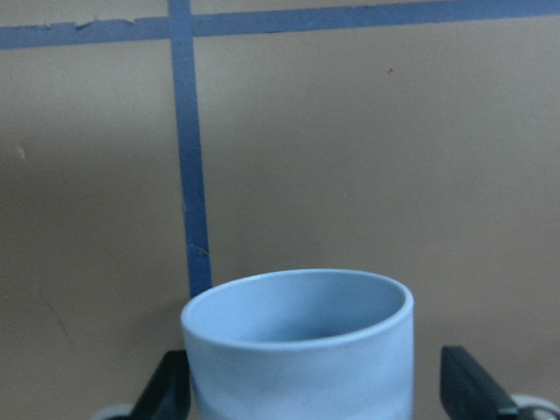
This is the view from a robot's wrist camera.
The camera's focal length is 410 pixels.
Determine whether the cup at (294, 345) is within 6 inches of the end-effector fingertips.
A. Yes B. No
A. Yes
